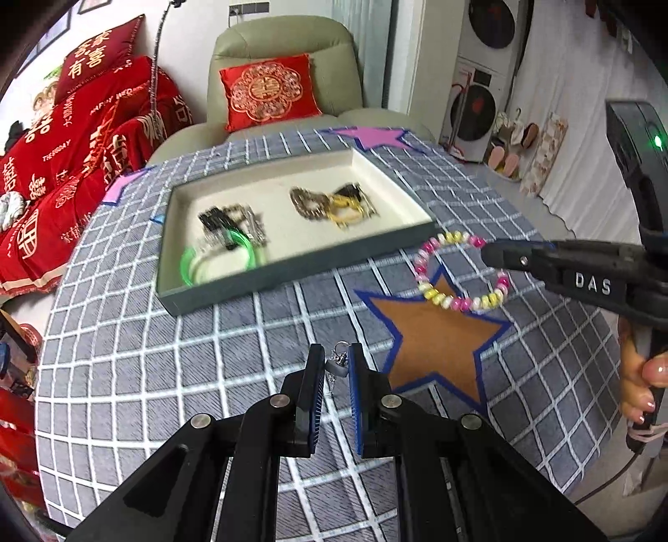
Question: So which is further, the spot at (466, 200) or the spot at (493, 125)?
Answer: The spot at (493, 125)

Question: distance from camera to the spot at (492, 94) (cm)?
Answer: 128.9 centimetres

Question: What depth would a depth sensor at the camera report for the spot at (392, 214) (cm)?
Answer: 31.7 centimetres

